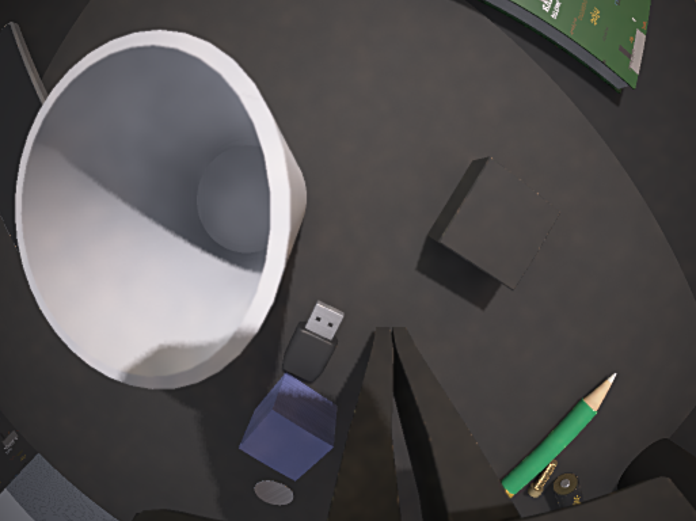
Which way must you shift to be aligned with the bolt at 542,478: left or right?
right
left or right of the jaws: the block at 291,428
Pretty sure it's left.
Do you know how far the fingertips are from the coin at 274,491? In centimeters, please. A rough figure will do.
12 cm in a straight line.
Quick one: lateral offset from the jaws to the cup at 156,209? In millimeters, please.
81 mm to the left, roughly.
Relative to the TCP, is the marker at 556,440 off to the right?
Yes
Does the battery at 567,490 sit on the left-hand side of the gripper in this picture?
No
